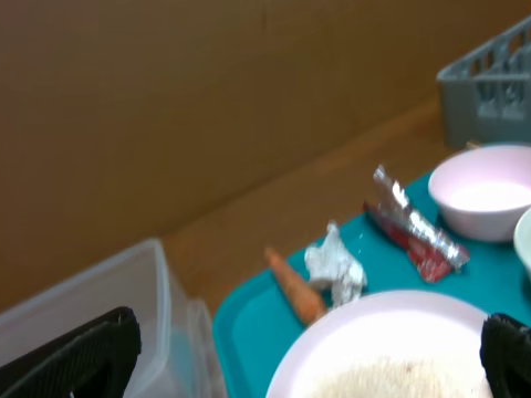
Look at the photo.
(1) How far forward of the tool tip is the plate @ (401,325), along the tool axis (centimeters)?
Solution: 14.7 centimeters.
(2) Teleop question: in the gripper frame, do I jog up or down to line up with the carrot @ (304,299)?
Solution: Down.
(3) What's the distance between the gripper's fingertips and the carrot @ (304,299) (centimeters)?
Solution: 23.8 centimeters.
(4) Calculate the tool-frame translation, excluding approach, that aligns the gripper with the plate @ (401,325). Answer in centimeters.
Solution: 7.3 centimeters right, then 14.8 centimeters down.
